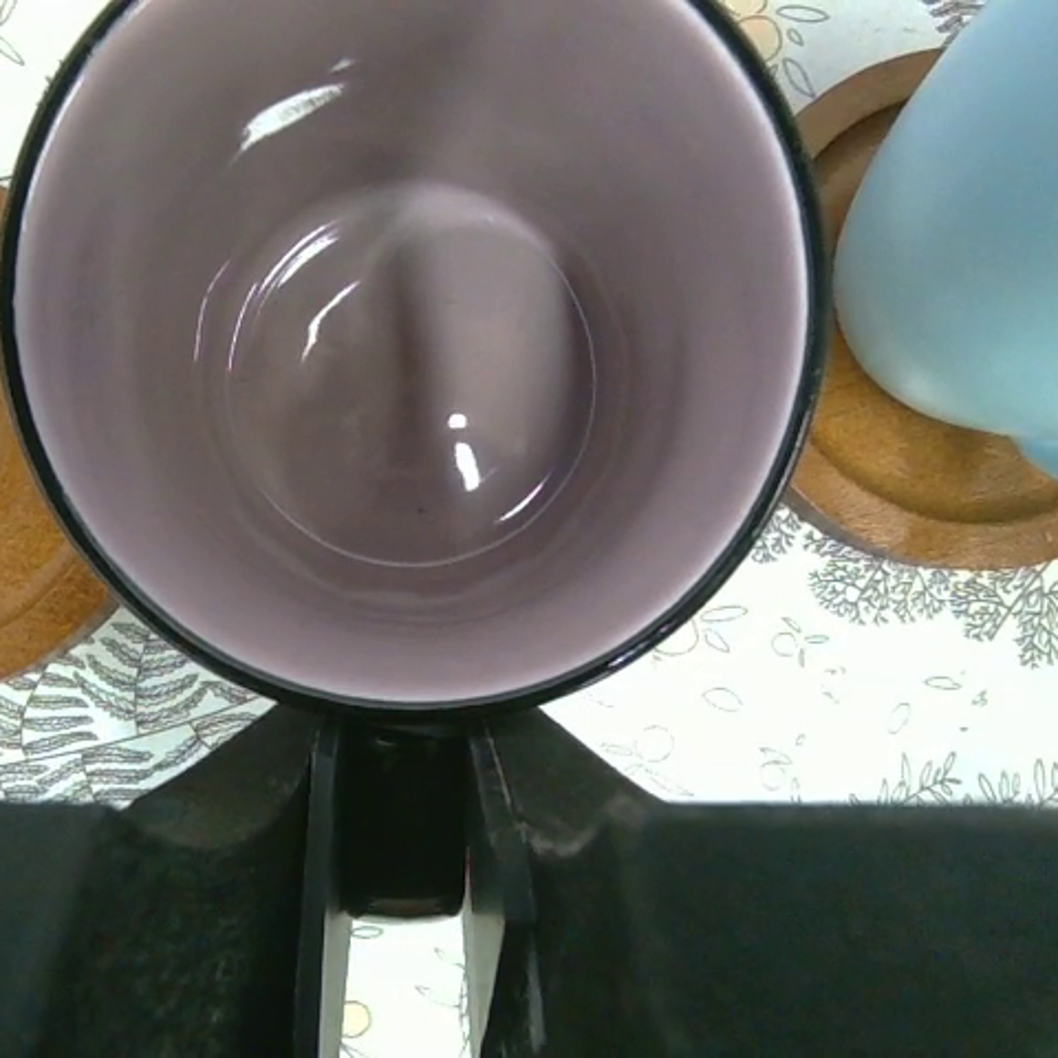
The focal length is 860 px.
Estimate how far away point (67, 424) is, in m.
0.091
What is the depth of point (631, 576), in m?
0.099
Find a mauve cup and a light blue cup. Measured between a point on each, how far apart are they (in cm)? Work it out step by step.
Mauve cup: at (415, 314), depth ≈ 12.5 cm
Light blue cup: at (984, 243), depth ≈ 12.1 cm
Offset across the image ≈ 8.2 cm
Depth offset = 12.5 - 12.1 = 0.4 cm
Distance = √(offset across the image² + depth offset²) = √(8.2² + 0.4²) = 8.2 cm
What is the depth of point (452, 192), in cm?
12.0
